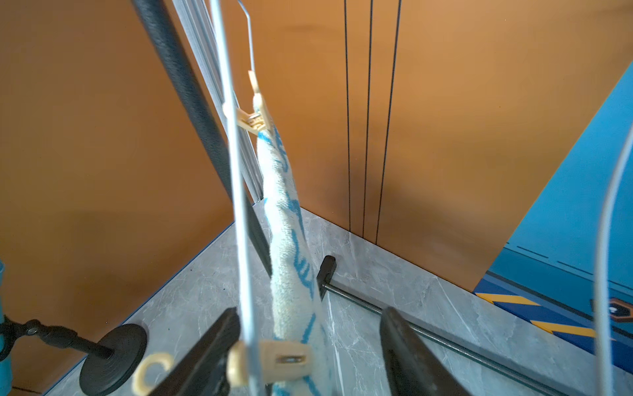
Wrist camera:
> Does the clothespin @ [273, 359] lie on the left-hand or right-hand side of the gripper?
For the clothespin @ [273, 359], it's left.
